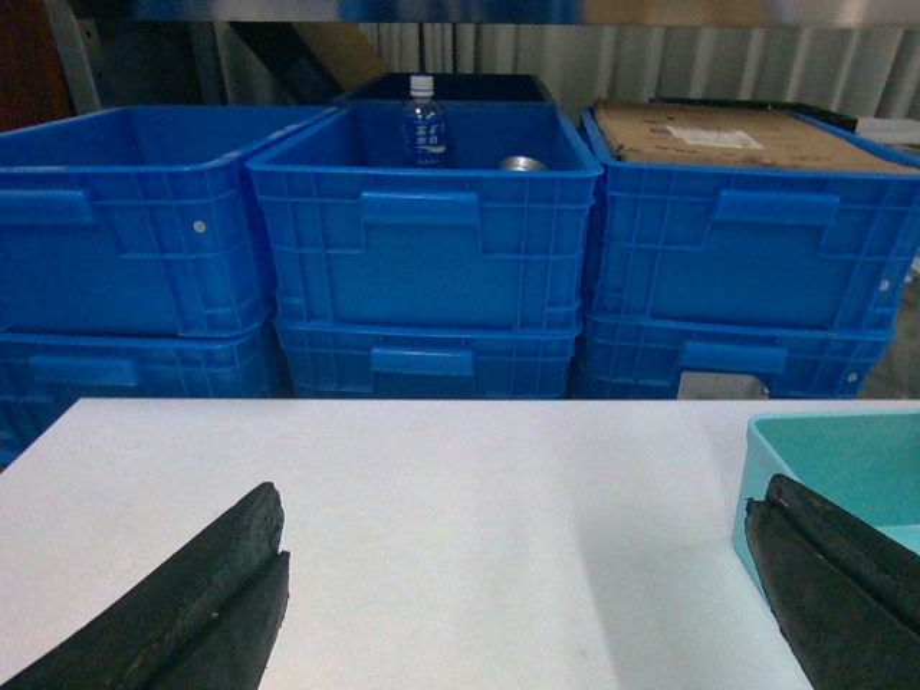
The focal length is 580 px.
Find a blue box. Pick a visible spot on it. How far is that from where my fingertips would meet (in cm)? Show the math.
Where the fingertips would meet: pixel (525, 492), depth ≈ 10.0 cm
Blue box: pixel (467, 245), depth ≈ 53.5 cm
Ahead = object depth - fingertip depth = 53.5 - 10.0 = 43.5 cm
Right of the fingertips ≈ -1.5 cm
Down from the fingertips ≈ -12.9 cm
Total distance = √(ahead² + right² + down²) = √(43.5² + (-1.5)² + (-12.9)²) = 45.4 cm
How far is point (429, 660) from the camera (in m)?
0.341
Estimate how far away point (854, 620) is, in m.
0.081
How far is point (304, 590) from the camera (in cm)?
38.2
